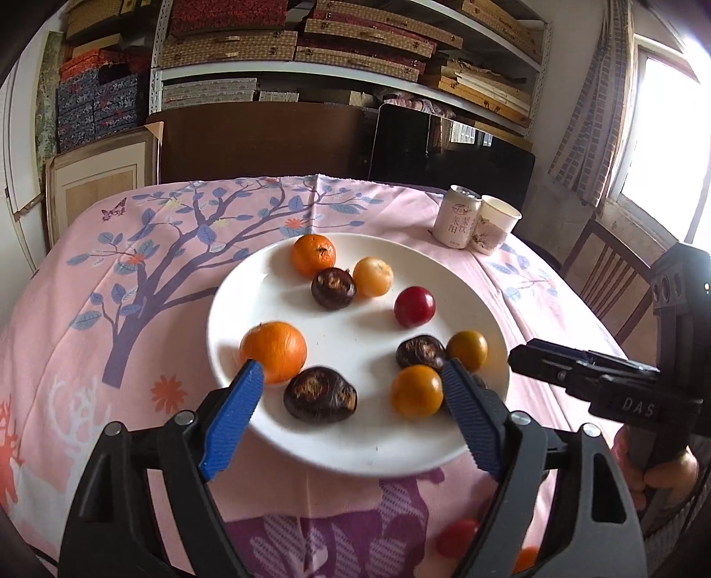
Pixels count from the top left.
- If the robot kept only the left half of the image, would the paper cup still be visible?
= no
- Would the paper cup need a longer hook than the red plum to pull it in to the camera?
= yes
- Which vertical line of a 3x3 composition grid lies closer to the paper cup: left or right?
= right
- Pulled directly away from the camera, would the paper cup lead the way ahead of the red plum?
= yes
